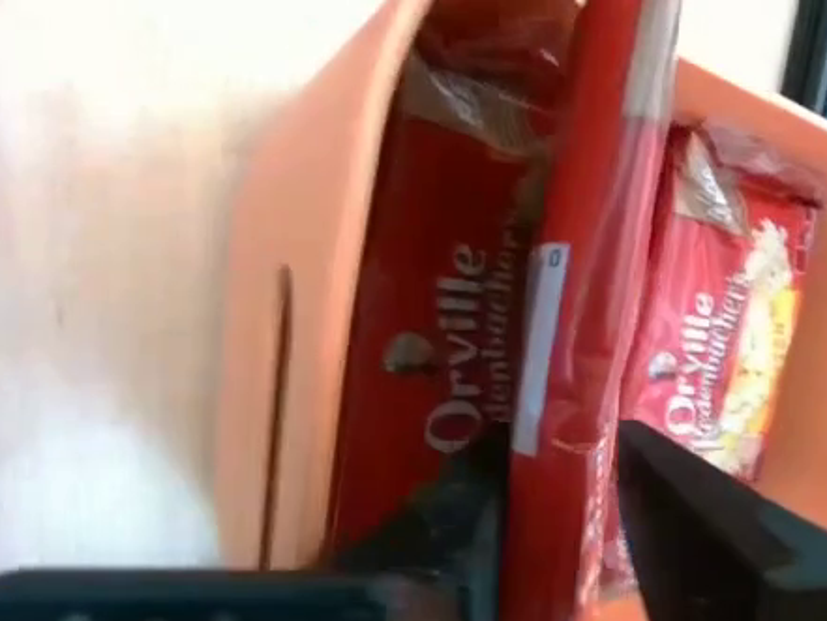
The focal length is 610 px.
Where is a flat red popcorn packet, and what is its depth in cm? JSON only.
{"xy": [584, 209], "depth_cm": 8.6}
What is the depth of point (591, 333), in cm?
8.6
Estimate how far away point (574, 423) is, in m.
0.086
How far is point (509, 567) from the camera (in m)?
0.090
